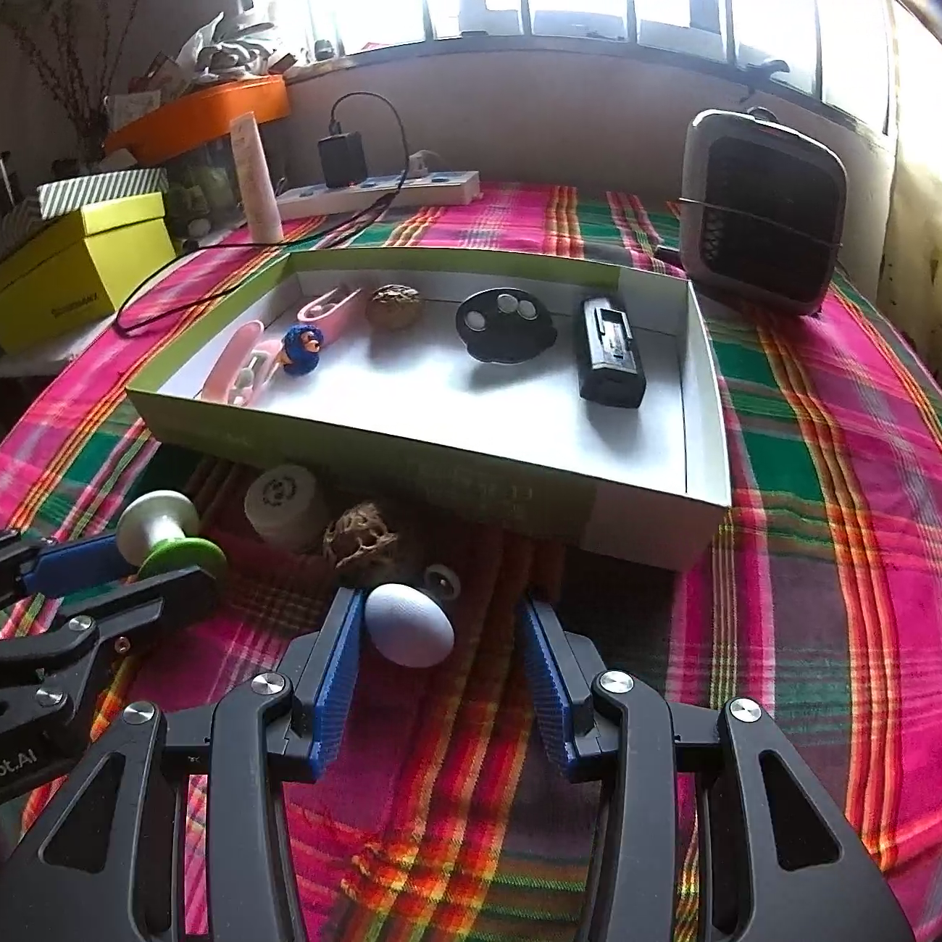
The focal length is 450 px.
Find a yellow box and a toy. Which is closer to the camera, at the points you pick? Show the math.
Yellow box: pixel (96, 243), depth: about 30.3 cm
Toy: pixel (409, 629), depth: about 10.5 cm
Comparison: 10.5 < 30.3
Closer: toy
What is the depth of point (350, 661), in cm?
9.5
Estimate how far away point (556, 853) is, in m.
0.080
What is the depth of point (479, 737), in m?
0.104
